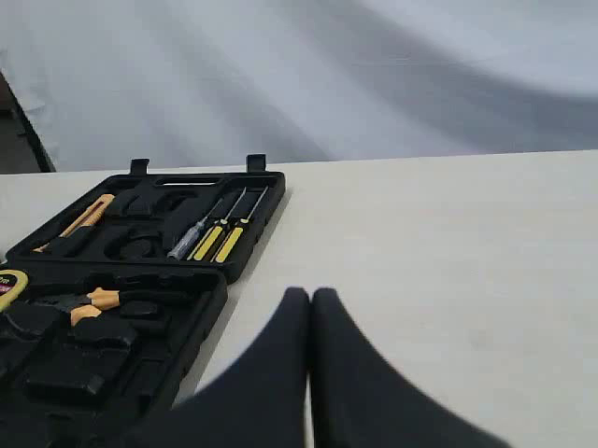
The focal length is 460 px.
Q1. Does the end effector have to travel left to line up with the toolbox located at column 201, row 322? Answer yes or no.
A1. Yes.

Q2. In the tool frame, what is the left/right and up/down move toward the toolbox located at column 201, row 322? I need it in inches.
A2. The in-plane displacement from the gripper axis to the toolbox located at column 201, row 322 amounts to 3.0 inches left and 5.6 inches down.

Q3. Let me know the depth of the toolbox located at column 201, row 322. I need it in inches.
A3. The camera is 14.5 inches from the toolbox located at column 201, row 322.

